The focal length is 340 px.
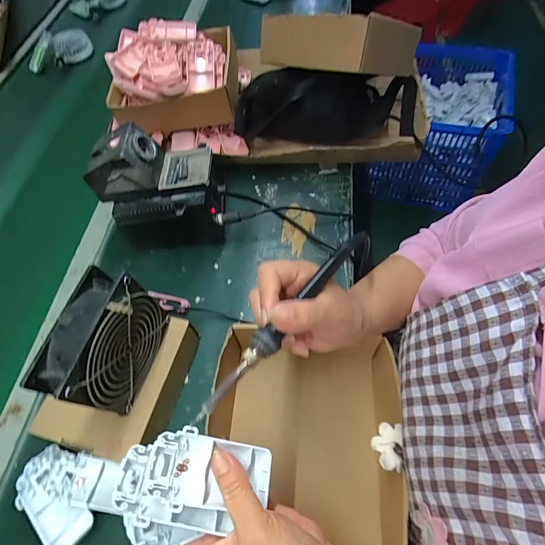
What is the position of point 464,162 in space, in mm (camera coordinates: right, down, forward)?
(659, -377, 1183)

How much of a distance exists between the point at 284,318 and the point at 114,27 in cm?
124.8

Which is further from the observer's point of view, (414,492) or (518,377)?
(414,492)

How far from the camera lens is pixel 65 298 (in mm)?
535

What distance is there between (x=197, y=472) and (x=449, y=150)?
125.0cm

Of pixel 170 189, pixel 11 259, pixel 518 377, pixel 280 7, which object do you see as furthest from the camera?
pixel 280 7

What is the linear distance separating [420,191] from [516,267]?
1206 mm

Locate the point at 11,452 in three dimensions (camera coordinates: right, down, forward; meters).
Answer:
(-0.313, 0.216, 0.406)

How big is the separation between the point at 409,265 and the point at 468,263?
10.6cm

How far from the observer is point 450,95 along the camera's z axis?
4.177 feet

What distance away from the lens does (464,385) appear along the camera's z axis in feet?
0.86

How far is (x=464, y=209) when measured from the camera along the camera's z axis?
0.39 meters

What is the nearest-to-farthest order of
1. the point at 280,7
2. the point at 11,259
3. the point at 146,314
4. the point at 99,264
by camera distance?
the point at 146,314 → the point at 99,264 → the point at 11,259 → the point at 280,7

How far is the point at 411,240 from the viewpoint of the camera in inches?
16.52

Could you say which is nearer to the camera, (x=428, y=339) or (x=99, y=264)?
(x=428, y=339)

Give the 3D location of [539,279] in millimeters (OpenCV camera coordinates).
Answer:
(176, 4, 228)

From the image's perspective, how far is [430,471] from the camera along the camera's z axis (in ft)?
0.86

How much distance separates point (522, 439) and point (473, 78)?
1.46m

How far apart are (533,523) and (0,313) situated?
2.708 ft

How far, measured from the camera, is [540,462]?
7.68 inches

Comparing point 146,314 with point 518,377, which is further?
point 146,314

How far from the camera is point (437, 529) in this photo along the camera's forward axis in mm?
241

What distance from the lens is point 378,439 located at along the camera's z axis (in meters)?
0.31
